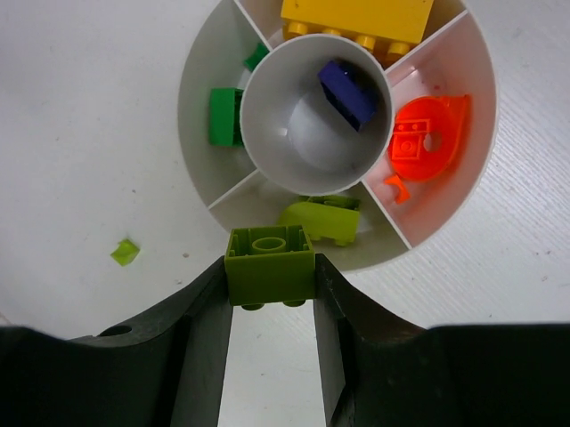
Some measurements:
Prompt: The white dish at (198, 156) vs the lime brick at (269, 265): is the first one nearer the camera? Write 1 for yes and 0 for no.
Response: 0

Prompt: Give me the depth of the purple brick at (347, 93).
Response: Approx. 6.2 in.

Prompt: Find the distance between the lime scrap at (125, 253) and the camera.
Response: Approx. 12.0 in.

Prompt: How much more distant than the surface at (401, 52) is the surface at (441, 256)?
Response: Approx. 4.0 in.

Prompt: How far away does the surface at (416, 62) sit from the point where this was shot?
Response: Approx. 7.1 in.

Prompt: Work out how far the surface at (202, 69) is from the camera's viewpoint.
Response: Approx. 7.2 in.

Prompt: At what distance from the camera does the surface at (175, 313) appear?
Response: Approx. 3.4 in.

